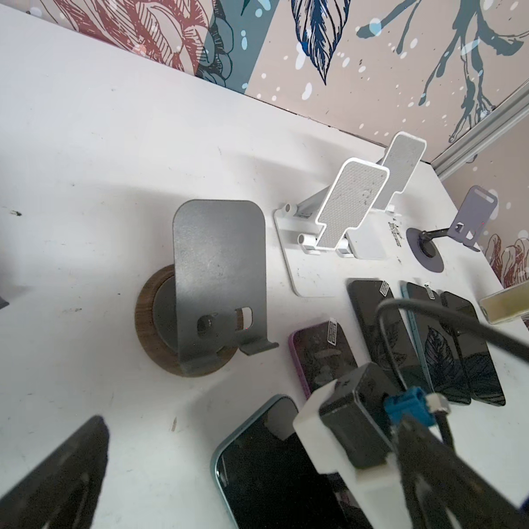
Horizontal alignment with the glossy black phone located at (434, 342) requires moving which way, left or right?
Right for the glossy black phone located at (434, 342).

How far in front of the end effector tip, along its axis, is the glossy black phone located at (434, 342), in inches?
The glossy black phone located at (434, 342) is 9.4 in ahead.

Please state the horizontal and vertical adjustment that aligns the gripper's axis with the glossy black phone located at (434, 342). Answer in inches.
Aligning the claw with the glossy black phone located at (434, 342) in gripper coordinates takes 9.7 in right and 7.1 in down.

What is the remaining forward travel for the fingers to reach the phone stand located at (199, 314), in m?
Roughly 0.094 m ahead of the tips.

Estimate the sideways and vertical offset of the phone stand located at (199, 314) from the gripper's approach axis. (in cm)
The in-plane displacement from the gripper axis to the phone stand located at (199, 314) amounts to 3.0 cm left and 2.8 cm down.

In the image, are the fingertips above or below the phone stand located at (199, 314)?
The fingertips appear below the phone stand located at (199, 314) in the image.

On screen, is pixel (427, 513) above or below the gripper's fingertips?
Pixel (427, 513) appears below the gripper's fingertips in the photo.

